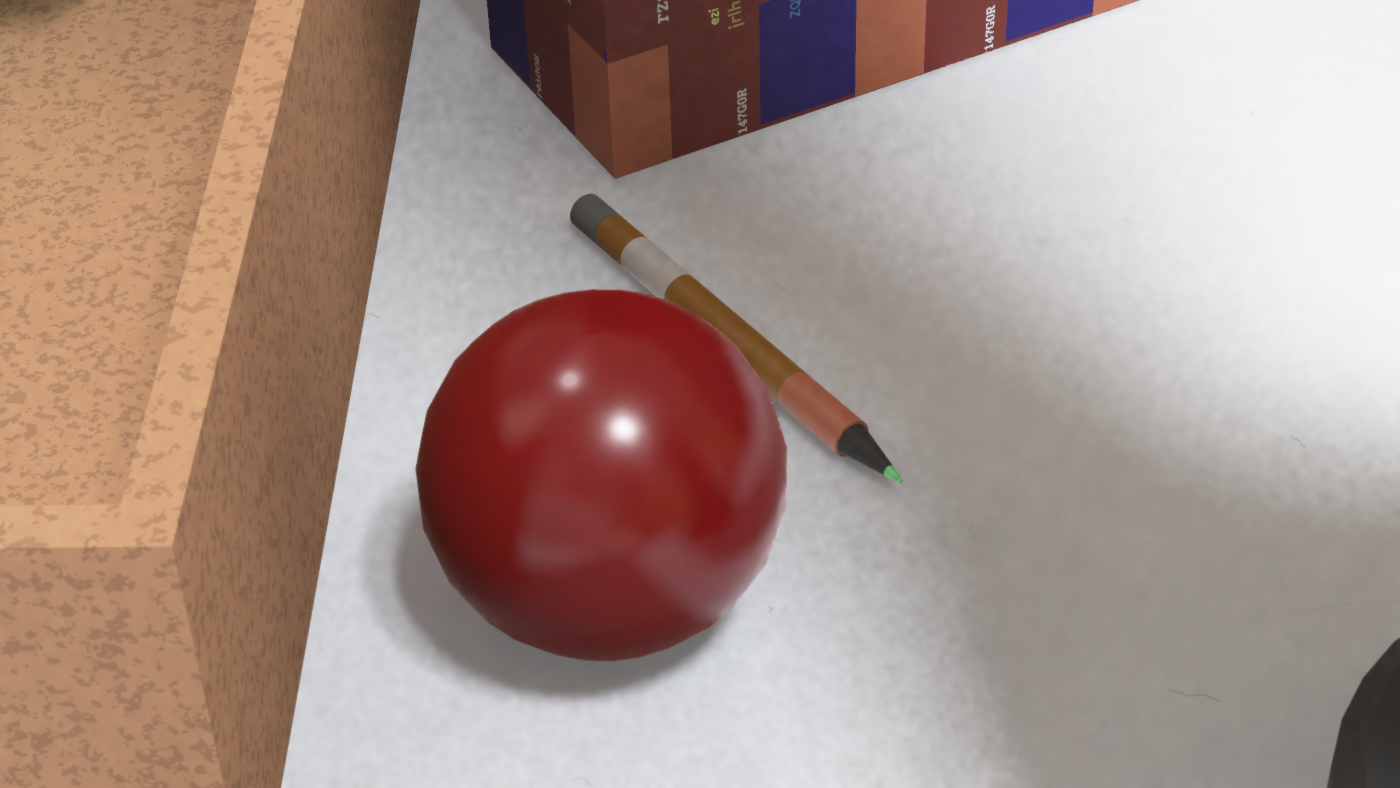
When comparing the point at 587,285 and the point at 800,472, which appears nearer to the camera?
the point at 800,472

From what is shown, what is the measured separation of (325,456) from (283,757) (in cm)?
6.0

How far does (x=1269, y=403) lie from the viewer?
44.8cm

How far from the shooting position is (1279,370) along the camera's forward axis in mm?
455

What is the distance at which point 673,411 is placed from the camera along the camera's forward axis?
0.371 meters

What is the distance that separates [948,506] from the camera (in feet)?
1.411

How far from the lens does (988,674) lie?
400 mm

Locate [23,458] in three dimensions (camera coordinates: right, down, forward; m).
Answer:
(-0.115, 0.011, 0.441)

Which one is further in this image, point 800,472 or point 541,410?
point 800,472

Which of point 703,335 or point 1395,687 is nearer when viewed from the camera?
point 1395,687

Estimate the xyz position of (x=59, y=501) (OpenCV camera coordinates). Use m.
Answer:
(-0.107, 0.018, 0.432)

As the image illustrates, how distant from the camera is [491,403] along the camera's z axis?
1.228 feet

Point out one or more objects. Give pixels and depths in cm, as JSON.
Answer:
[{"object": "ball", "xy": [602, 474], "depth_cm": 36.7}]

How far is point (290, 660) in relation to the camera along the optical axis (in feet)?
1.297

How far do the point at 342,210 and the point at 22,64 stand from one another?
0.402ft

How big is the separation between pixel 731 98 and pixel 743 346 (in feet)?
0.239

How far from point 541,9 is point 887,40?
0.229 ft

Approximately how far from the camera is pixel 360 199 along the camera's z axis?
1.543 ft
